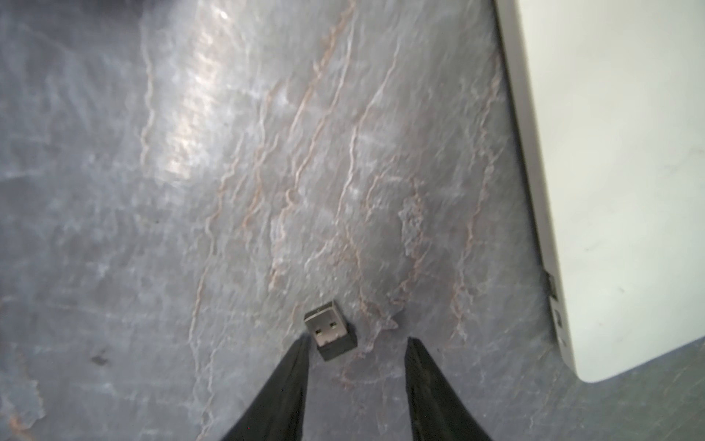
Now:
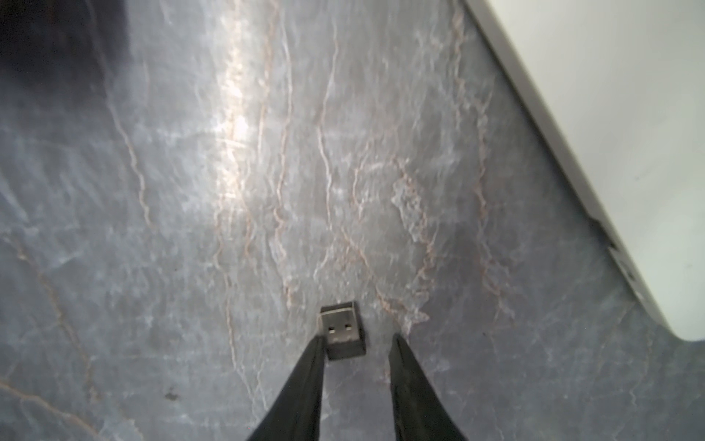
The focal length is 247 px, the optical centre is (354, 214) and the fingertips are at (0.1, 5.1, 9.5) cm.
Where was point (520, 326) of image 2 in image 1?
[467, 349]
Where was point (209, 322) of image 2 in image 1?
[176, 287]
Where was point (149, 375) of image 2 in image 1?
[79, 331]
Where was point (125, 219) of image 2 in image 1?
[115, 152]
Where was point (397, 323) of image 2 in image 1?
[368, 326]
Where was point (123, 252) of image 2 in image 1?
[98, 187]
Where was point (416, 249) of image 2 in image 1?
[405, 262]
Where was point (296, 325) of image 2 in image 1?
[272, 308]
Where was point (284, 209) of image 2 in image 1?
[297, 192]
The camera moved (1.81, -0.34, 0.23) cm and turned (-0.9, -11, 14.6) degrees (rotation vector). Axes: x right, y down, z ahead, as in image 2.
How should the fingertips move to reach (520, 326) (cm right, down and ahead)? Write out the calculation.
Same point in image 1: (467, 349)
Lens distortion: small
Without the rotation = (467, 349) rotated by (0.9, 11, -14.6) degrees = (565, 318)
Parallax in x = 565 − 520 = 45 px
Pixels from centre = 565 − 354 = 211 px
Depth = (focal length × move right − pixels from centre × move ahead) ÷ parallax = (247 × 1.81 − 211 × 0.23) ÷ 45 = (447.07 − 48.53) ÷ 45 = 398.54 ÷ 45 = 8.9 cm
Right of the camera ≈ 5.9 cm
Down from the camera ≈ 3.8 cm
Offset = (right, down, depth) − fingertips = (5.9, 3.8, 8.9) − (0.1, 5.1, 9.5) = (5.8, -1.3, -0.6) cm
Between the fingers? no
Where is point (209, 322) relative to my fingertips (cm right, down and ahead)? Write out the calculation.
Same point in image 1: (176, 287)
Lens distortion: small
Without the rotation = (176, 287) rotated by (0.9, 11, -14.6) degrees = (260, 308)
Parallax in x = 260 − 209 = 51 px
Pixels from centre = 260 − 354 = -94 px
Depth = (focal length × move right − pixels from centre × move ahead) ÷ parallax = (247 × 1.81 − (-94) × 0.23) ÷ 51 = (447.07 − (-21.62)) ÷ 51 = 468.69 ÷ 51 = 9.2 cm
Right of the camera ≈ -5.4 cm
Down from the camera ≈ 3.8 cm
Offset = (right, down, depth) − fingertips = (-5.4, 3.8, 9.2) − (0.1, 5.1, 9.5) = (-5.5, -1.3, -0.3) cm
Between the fingers? no
